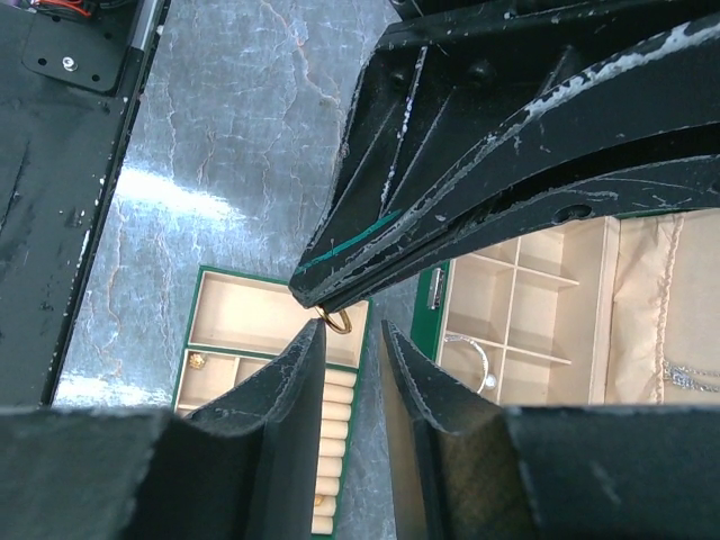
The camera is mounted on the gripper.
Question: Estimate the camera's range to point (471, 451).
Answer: approx. 4 centimetres

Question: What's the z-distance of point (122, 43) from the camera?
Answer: approx. 38 centimetres

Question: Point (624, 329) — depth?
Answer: approx. 42 centimetres

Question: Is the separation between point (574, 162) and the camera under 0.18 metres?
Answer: yep

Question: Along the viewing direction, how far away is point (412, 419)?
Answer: approx. 7 centimetres

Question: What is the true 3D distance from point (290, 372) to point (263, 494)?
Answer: approx. 4 centimetres

